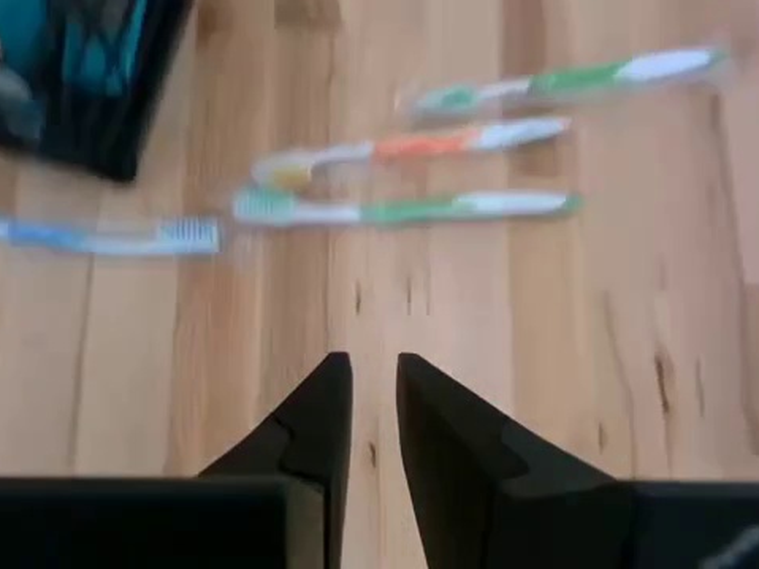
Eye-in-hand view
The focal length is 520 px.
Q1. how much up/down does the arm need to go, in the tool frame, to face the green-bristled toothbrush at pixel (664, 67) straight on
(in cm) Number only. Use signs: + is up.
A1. 7.0

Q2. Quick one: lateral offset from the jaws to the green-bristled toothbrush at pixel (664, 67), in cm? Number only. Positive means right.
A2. 18.6

